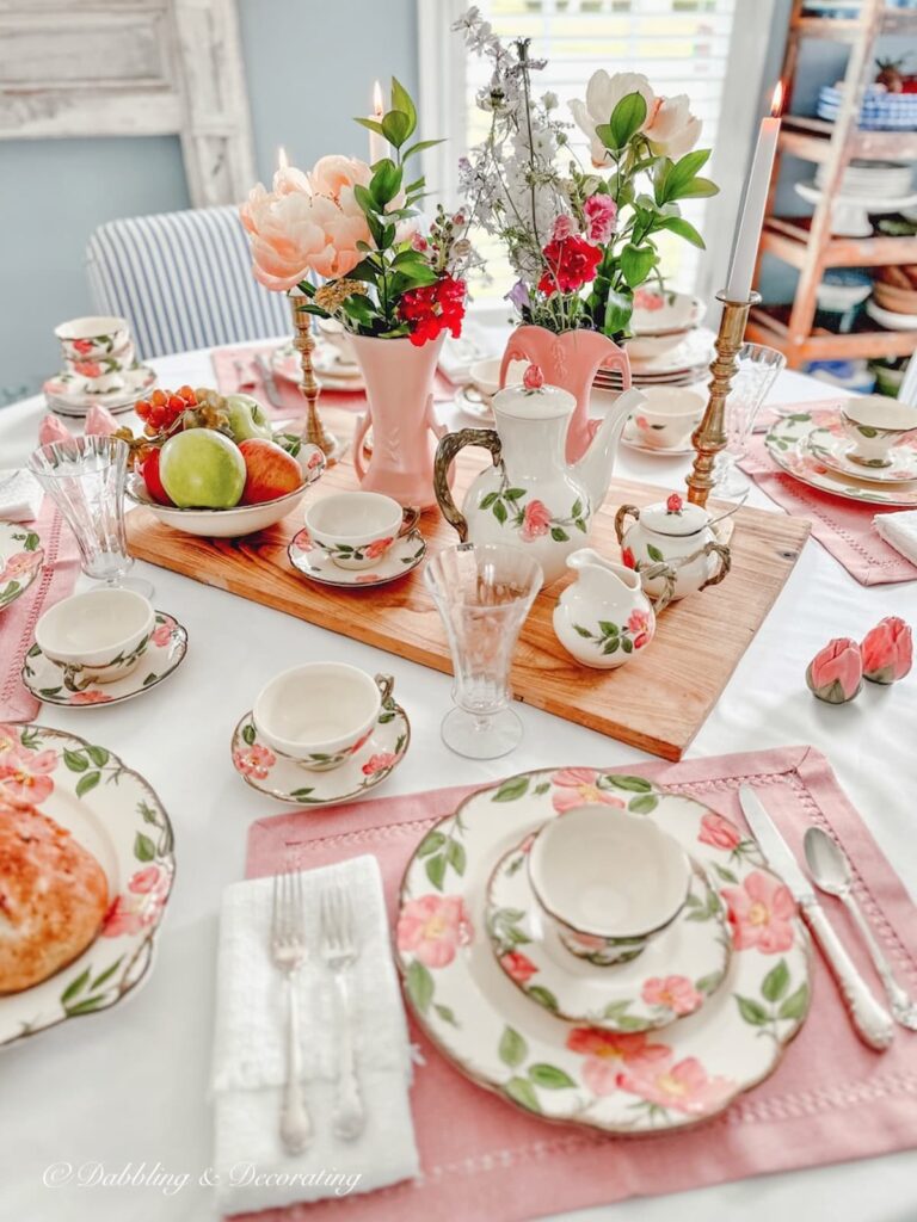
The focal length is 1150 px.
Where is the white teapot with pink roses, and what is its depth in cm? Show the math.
Location: (531, 473)
Endpoints: (486, 542), (629, 390)
Size in the image = sqrt((629 - 486)^2 + (542 - 390)^2) = 209 px
Real size ≈ 20.3 cm
Depth = focal length * real size / size in the image = 1150 * 20.3 / 209 = 111.7 cm
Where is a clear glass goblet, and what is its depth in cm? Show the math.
Location: (481, 641)
Endpoints: (481, 758), (485, 545)
Size in the image = sqrt((485 - 481)^2 + (758 - 545)^2) = 213 px
Real size ≈ 18.2 cm
Depth = focal length * real size / size in the image = 1150 * 18.2 / 213 = 98.3 cm
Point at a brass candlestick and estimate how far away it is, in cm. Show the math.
Location: (718, 397)
Endpoints: (696, 503), (737, 302)
Size in the image = sqrt((737 - 696)^2 + (503 - 302)^2) = 205 px
Real size ≈ 21.2 cm
Depth = focal length * real size / size in the image = 1150 * 21.2 / 205 = 118.9 cm
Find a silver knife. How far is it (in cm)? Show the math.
Location: (819, 926)
Endpoints: (742, 787), (885, 1047)
Size in the image = sqrt((885 - 742)^2 + (1047 - 787)^2) = 297 px
Real size ≈ 20.5 cm
Depth = focal length * real size / size in the image = 1150 * 20.5 / 297 = 79.4 cm
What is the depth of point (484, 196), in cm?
110.4
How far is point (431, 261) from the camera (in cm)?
115.1
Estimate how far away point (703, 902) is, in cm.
78.6
